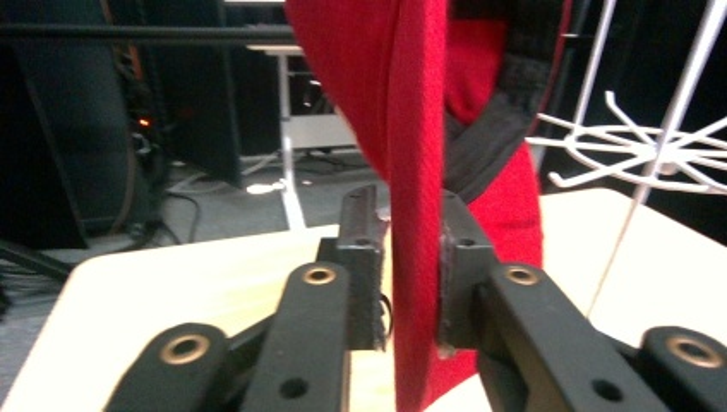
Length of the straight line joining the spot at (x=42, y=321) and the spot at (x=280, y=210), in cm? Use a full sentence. Going straight from the spot at (x=42, y=321) to the spot at (x=280, y=210) covers 85.5 cm.
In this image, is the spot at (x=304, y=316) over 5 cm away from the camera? Yes.
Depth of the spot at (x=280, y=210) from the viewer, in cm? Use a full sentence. The z-distance from the camera to the spot at (x=280, y=210) is 162.5 cm.
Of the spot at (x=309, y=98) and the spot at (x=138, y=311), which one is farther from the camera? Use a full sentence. From the camera's viewpoint, the farther of the spot at (x=138, y=311) and the spot at (x=309, y=98) is the spot at (x=309, y=98).
